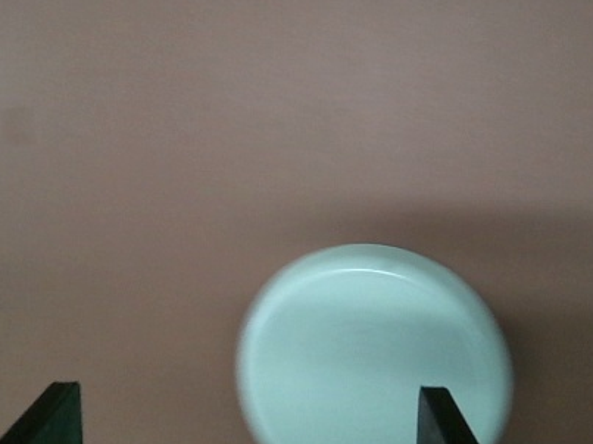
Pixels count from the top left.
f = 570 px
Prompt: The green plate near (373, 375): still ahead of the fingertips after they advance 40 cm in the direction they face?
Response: no

